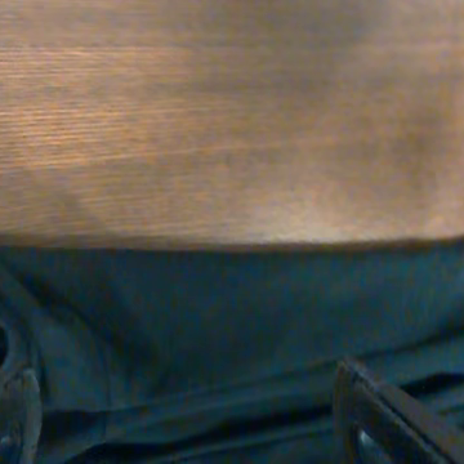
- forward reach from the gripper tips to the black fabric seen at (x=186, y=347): 0.11 m
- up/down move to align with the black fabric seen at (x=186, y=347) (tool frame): 0.08 m down
